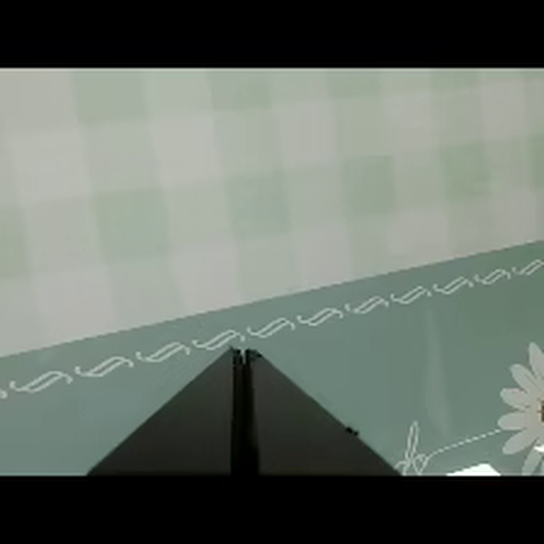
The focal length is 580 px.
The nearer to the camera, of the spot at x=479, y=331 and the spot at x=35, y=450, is the spot at x=35, y=450.
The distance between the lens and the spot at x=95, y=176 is 331 mm.
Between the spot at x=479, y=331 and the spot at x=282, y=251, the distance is 164 mm.
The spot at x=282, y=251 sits 371 mm from the camera.
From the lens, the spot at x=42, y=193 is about 322 mm away.
